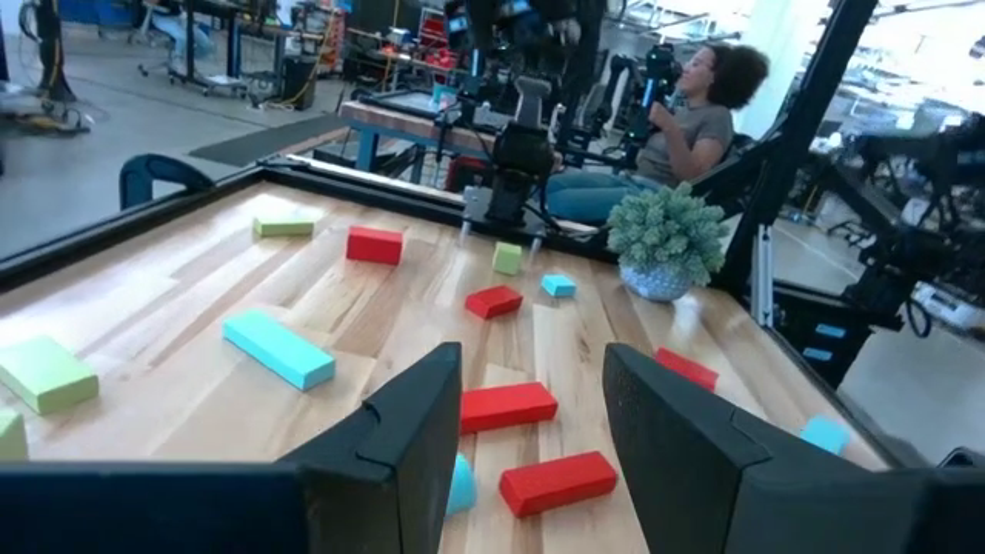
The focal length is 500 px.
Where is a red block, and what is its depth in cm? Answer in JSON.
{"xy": [570, 479], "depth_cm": 30.7}
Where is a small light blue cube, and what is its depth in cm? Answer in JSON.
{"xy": [822, 433], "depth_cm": 42.2}
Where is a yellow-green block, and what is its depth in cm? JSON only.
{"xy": [53, 382], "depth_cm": 28.2}
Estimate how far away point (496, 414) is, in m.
0.352
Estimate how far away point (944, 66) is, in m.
3.724
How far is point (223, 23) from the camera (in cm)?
510.7
